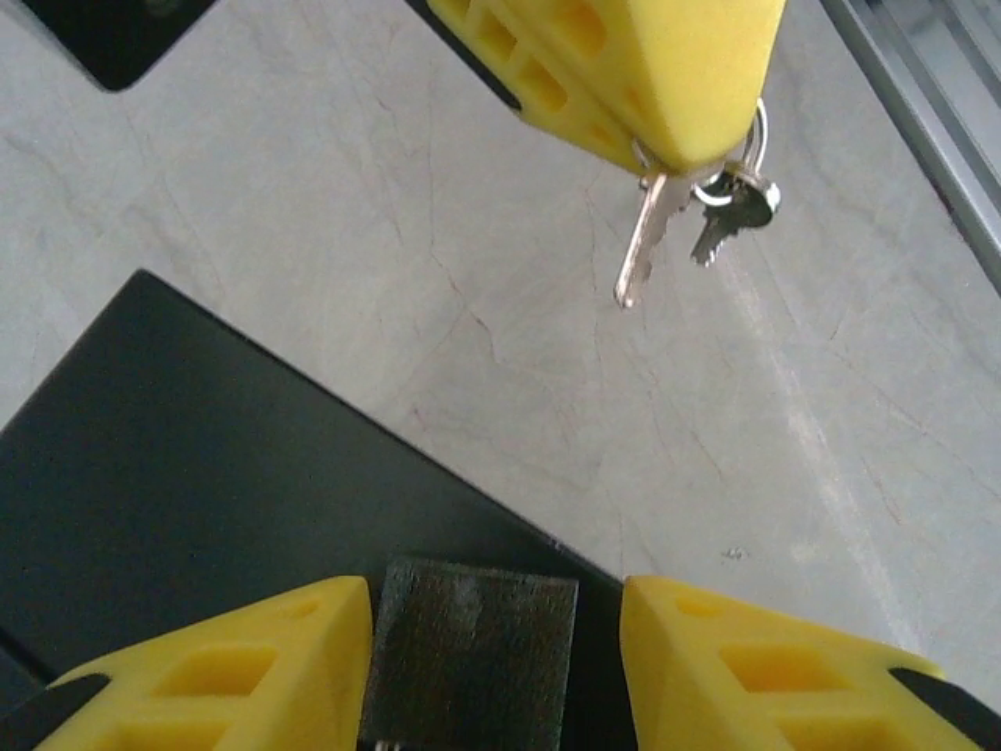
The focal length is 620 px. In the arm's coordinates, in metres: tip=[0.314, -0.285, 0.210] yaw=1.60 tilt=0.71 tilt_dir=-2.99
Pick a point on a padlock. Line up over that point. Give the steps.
Padlock: at (470, 659)
Spot straight below the gripper: (499, 607)
Offset right in the picture ≈ -0.004 m
Offset up in the picture ≈ -0.008 m
Picture right, in the arm's axes = (cos(yaw), sin(yaw)) = (cos(1.60), sin(1.60)) = (-0.029, 1.000)
Picture up, in the arm's axes = (-sin(yaw), cos(yaw)) = (-1.000, -0.029)
Move = offset right × picture right + offset up × picture up = -0.004 × (-0.029, 1.000) + (-0.008) × (-1.000, -0.029) = (0.008, -0.004) m
New position = tip + move = (0.314, -0.285) + (0.008, -0.004) = (0.322, -0.289) m
Length of the move = √(0.008² + (-0.004)²) = 0.009 m
Lined up already (within 0.02 m)? 0.009 < 0.02, so yes
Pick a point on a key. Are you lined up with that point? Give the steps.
Key: at (642, 233)
Spot straight below the gripper: (499, 607)
Offset right in the picture ≈ 0.025 m
Offset up in the picture ≈ 0.057 m
Picture right, in the arm's axes = (cos(yaw), sin(yaw)) = (cos(1.60), sin(1.60)) = (-0.029, 1.000)
Picture up, in the arm's axes = (-sin(yaw), cos(yaw)) = (-1.000, -0.029)
Move = offset right × picture right + offset up × picture up = 0.025 × (-0.029, 1.000) + 0.057 × (-1.000, -0.029) = (-0.058, 0.023) m
New position = tip + move = (0.314, -0.285) + (-0.058, 0.023) = (0.256, -0.262) m
Length of the move = √((-0.058)² + 0.023²) = 0.062 m
Lined up (within 0.02 m)? 0.062 ≥ 0.02, so no
